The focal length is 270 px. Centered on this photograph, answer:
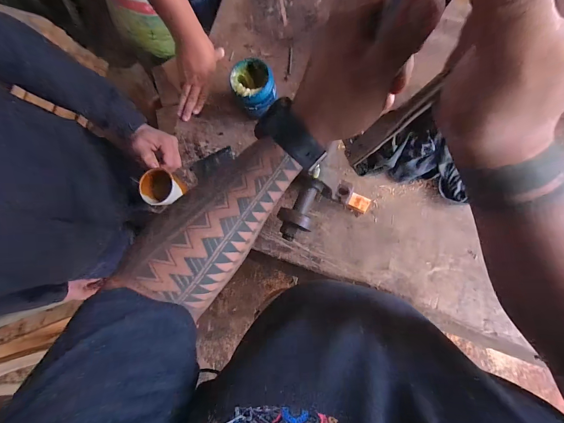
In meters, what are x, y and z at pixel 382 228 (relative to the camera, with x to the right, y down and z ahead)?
(0.217, 0.037, 0.575)

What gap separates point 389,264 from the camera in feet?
1.86

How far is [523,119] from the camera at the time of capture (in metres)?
0.13

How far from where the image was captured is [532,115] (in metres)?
0.13

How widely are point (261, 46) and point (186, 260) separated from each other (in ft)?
1.98

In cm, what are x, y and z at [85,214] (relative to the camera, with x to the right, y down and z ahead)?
(-38.2, 0.6, 52.0)

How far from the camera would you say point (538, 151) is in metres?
0.16

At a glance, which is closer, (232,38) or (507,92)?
(507,92)

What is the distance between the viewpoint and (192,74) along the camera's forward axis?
0.59 meters

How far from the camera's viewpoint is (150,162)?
1.817 ft

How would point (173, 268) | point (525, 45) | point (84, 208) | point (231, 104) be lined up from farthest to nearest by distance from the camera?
point (231, 104)
point (84, 208)
point (173, 268)
point (525, 45)

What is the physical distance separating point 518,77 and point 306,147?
0.496ft

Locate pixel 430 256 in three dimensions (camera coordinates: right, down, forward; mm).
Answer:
(306, 93, 552)

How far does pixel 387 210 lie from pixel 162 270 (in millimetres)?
475

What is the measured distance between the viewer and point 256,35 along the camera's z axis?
65.6cm

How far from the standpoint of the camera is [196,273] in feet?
0.82

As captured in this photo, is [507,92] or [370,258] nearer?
[507,92]

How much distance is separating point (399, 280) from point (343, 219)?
6.65 inches

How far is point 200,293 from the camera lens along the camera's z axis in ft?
0.87

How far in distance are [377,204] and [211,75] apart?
463 mm

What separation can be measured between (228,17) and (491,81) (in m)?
0.73

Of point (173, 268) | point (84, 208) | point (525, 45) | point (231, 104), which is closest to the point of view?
point (525, 45)
